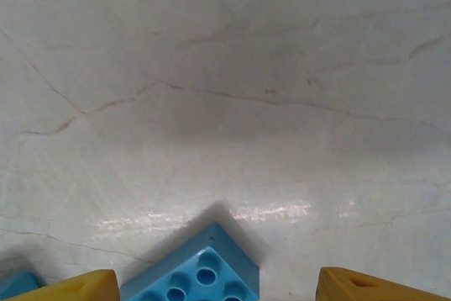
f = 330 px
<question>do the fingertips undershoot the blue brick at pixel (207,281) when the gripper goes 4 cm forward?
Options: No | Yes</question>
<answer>No</answer>
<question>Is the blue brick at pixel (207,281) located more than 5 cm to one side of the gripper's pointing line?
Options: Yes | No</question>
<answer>No</answer>
